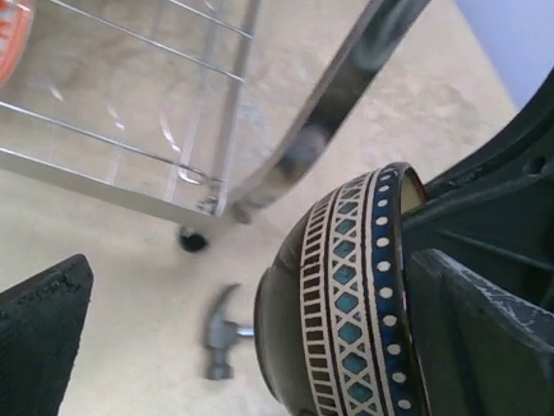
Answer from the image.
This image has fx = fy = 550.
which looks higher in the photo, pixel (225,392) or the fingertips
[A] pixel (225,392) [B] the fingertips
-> B
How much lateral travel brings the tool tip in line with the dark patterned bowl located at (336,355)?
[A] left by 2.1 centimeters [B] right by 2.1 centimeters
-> B
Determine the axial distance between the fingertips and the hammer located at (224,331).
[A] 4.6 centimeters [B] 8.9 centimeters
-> B
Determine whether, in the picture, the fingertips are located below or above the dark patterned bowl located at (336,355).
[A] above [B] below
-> A
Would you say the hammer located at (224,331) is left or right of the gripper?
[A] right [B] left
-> B
